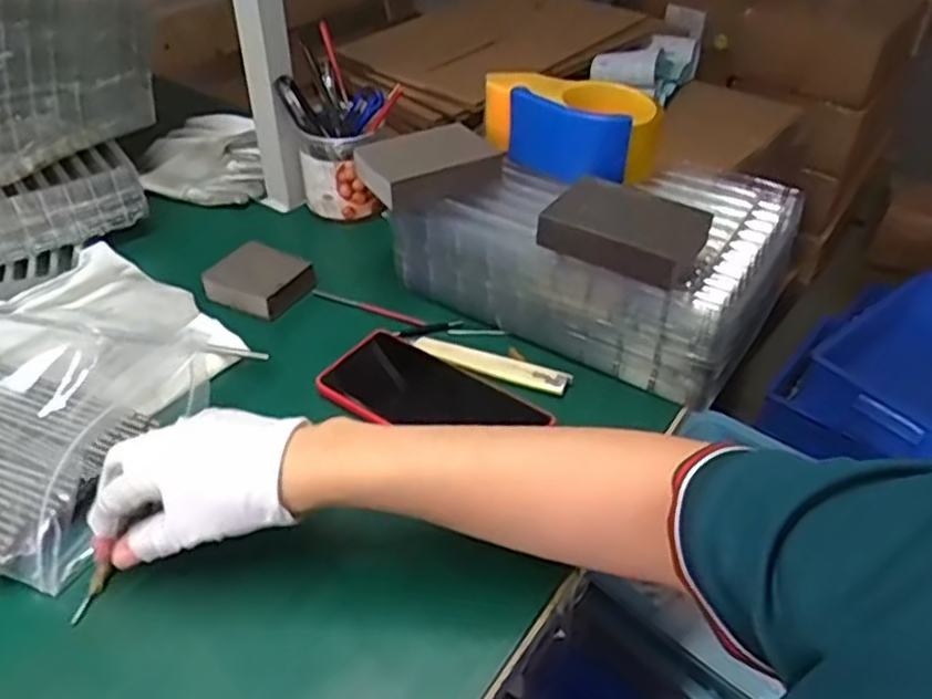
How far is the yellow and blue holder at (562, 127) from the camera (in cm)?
64.4
